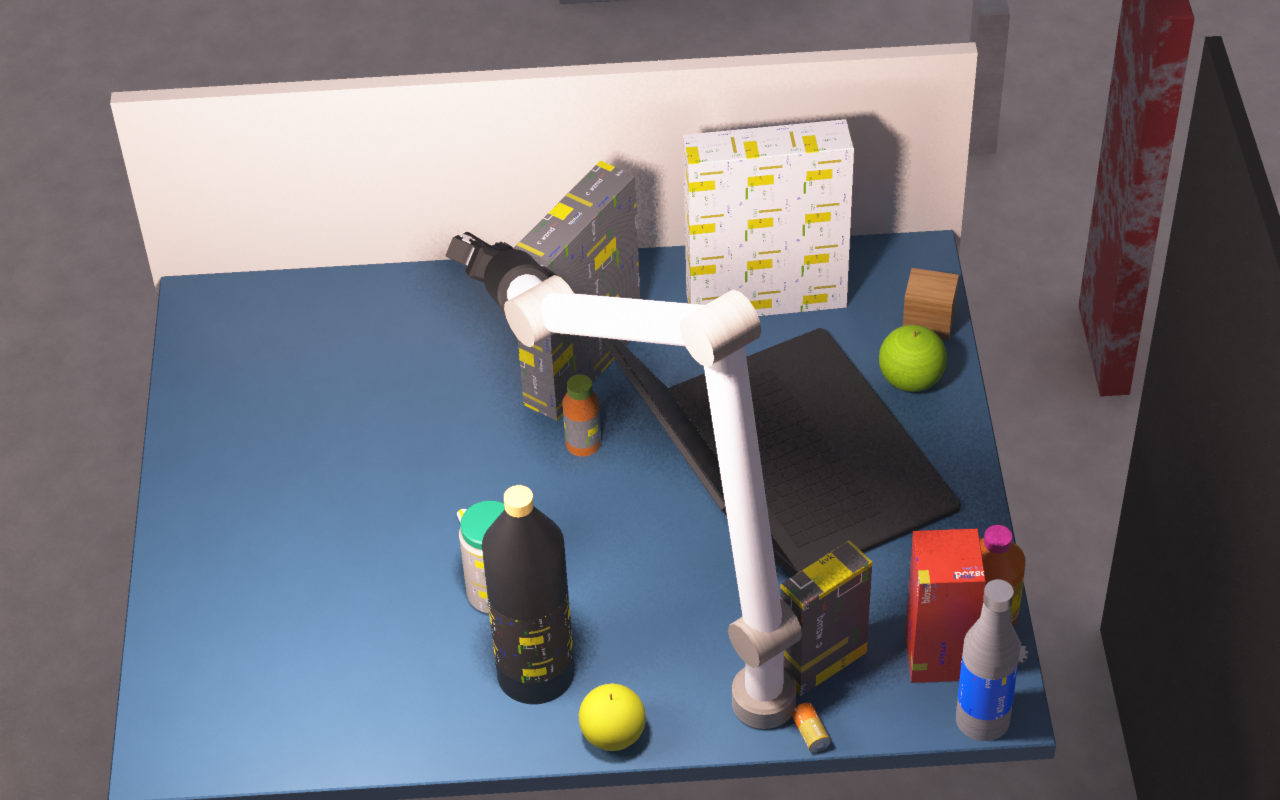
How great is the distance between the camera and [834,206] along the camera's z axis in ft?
10.156

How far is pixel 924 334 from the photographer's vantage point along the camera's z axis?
10.145 feet

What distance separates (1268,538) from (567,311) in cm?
93.8

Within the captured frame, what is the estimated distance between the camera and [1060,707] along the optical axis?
393.2 centimetres

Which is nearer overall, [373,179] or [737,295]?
[737,295]

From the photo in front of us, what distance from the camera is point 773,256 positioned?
314.8cm

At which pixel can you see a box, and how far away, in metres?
[828, 615], 2.753 metres

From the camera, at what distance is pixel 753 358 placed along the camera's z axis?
3.160m

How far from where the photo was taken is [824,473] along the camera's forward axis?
3.029 metres

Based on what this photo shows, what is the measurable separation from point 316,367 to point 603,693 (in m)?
0.672

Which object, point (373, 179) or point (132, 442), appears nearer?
point (373, 179)

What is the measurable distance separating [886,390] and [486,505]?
570 millimetres

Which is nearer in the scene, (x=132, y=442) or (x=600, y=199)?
(x=600, y=199)

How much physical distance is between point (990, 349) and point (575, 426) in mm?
1576

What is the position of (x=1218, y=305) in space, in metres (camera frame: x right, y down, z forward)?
(0.719, -0.117, 3.140)

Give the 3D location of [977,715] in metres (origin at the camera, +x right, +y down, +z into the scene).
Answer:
(0.367, 0.343, 2.749)

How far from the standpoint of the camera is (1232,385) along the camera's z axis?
10.153ft

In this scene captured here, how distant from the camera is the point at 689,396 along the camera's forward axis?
10.237ft
